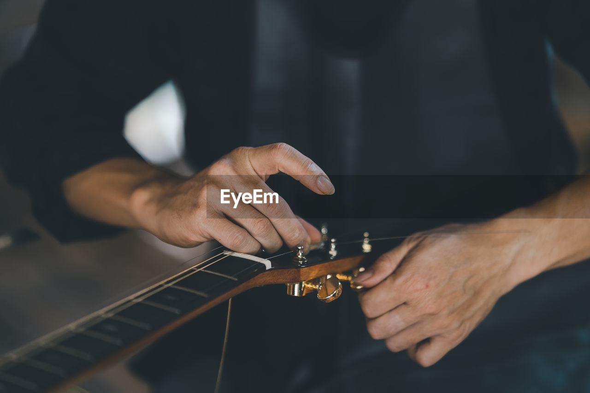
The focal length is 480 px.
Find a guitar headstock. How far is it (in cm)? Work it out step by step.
Pixel: (321, 267)
Edge pixels: (261, 278), (378, 254)
Apparent size = √((378 - 261)² + (278 - 254)²) = 119 px
Actual size ≈ 9.5 cm
Distance from the camera = focal length × actual size / apparent size = 480 × 9.5 / 119 = 38.3 cm
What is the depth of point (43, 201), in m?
0.536
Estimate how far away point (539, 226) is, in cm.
44.9
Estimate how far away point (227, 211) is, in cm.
36.4
